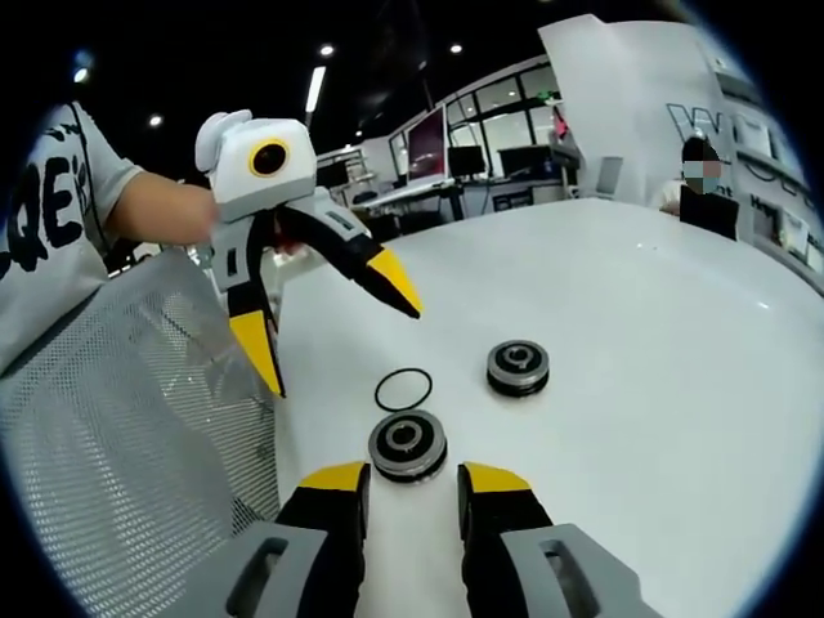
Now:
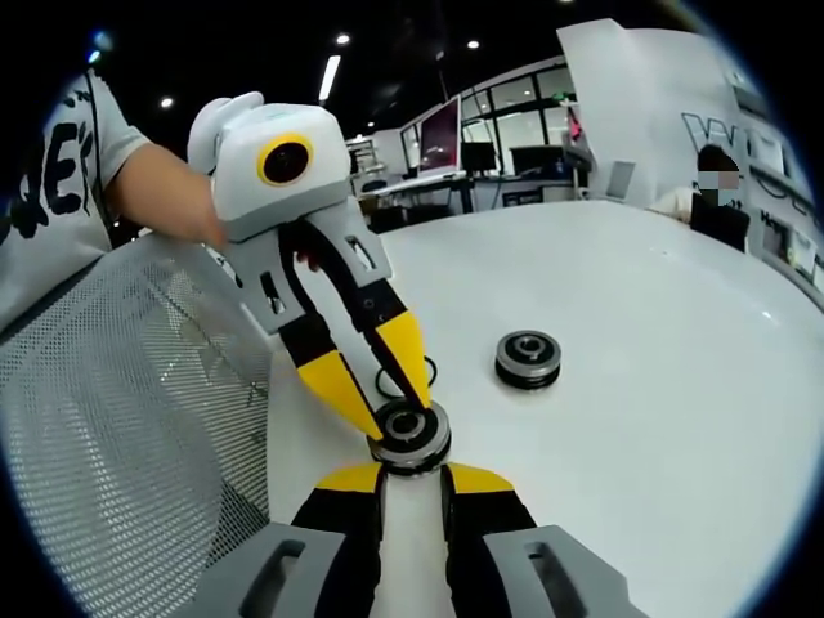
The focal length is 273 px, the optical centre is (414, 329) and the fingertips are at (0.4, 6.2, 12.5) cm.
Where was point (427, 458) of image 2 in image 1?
[425, 466]
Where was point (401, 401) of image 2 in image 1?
[399, 414]
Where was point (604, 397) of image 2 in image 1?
[593, 399]
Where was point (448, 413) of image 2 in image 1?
[443, 424]
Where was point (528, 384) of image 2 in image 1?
[519, 392]
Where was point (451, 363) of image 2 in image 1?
[445, 374]
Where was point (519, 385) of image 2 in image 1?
[510, 393]
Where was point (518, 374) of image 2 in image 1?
[508, 383]
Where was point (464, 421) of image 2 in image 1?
[459, 430]
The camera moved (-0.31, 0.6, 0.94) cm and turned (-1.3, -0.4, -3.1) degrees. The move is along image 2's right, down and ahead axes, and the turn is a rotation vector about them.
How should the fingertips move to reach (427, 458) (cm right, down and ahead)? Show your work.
Match in image 1: (425, 466)
Lens distortion: small
Corrected for the turn = (425, 466) rotated by (1.3, 0.4, 3.1) degrees = (420, 459)
Parallax in x = 420 - 427 = -7 px, too small to triangulate
Depth by eye ≈ 11.5 cm
Right of the camera ≈ 0.6 cm
Down from the camera ≈ 5.9 cm
From the fingertips = (right, down, depth) - fingertips = (0.6, 5.9, 11.5) - (0.4, 6.2, 12.5) = (0.2, -0.3, -1.0) cm
Between the fingers? yes
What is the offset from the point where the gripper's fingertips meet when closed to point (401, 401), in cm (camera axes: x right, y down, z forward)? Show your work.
Match in image 1: (399, 414)
Lens distortion: small
Corrected for the turn = (399, 414) rotated by (1.3, 0.4, 3.1) degrees = (397, 406)
Parallax in y = 406 - 401 = 5 px, too small to triangulate
Depth by eye ≈ 14.2 cm
Right of the camera = (x - centre x) × depth / focal length = (401 - 414) × 14.2 / 273 = -0.7 cm
Down from the camera = (y - centre y) × depth / focal length = (401 - 329) × 14.2 / 273 = 3.7 cm
From the fingertips = (right, down, depth) - fingertips = (-0.7, 3.7, 14.2) - (0.4, 6.2, 12.5) = (-1.1, -2.5, 1.7) cm
Between the fingers? no
